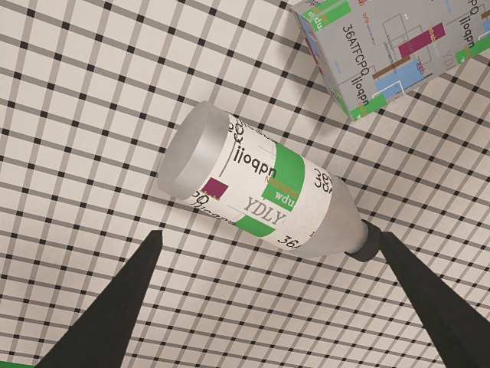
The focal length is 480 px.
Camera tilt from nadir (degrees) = 30 deg
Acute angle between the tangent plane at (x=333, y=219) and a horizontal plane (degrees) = 26 deg
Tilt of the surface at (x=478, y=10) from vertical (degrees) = 90 deg
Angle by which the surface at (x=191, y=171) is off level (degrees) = 1 deg
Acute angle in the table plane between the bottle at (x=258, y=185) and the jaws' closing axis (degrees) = 34 deg
